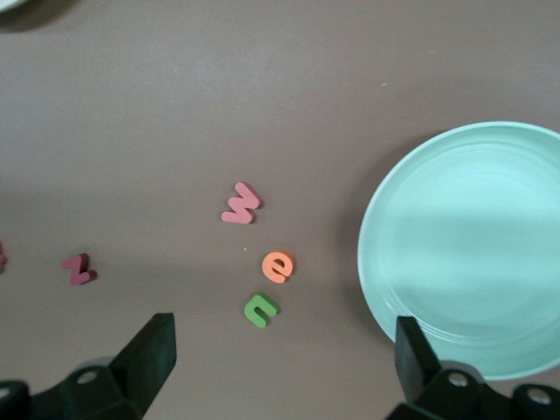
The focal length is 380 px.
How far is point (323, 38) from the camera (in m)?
0.295
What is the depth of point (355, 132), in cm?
30.2
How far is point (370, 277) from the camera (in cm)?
29.3
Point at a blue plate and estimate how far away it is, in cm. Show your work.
Position in the image: (491, 235)
Edges: (489, 122), (489, 378)
Span in pixels = 378 - 122 = 256 px
Real span ≈ 20.0 cm
Depth = focal length · real span / span in pixels = 380 · 20.0 / 256 = 29.7 cm
